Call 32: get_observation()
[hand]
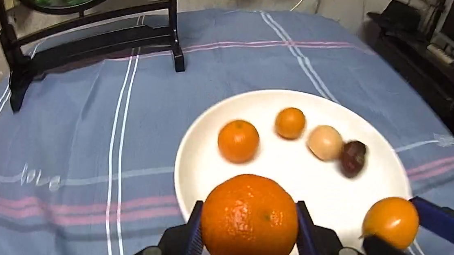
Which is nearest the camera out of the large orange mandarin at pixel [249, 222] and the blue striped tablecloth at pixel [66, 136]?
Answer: The large orange mandarin is closer to the camera.
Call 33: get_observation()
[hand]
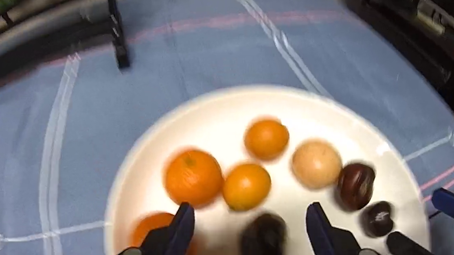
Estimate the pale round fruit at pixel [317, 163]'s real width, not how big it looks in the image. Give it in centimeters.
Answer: Around 4.2 centimeters across.
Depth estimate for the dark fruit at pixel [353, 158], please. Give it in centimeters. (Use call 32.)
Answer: Approximately 26.1 centimeters.
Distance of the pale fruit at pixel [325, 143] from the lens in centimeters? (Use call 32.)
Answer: The camera is 27.9 centimeters from the pale fruit at pixel [325, 143].
